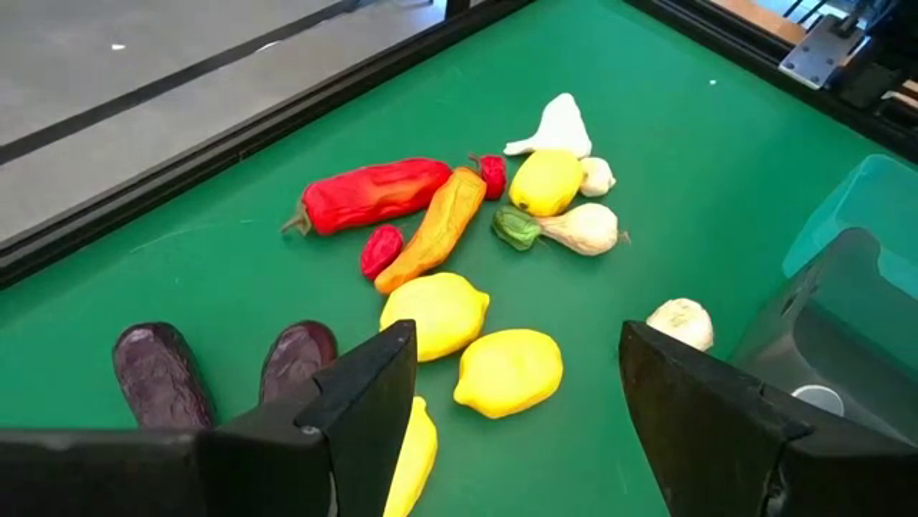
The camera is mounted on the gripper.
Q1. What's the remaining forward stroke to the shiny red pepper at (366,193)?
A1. Roughly 9.1 in ahead of the tips.

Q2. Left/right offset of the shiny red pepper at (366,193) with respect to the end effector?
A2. Approximately 3.1 in to the left.

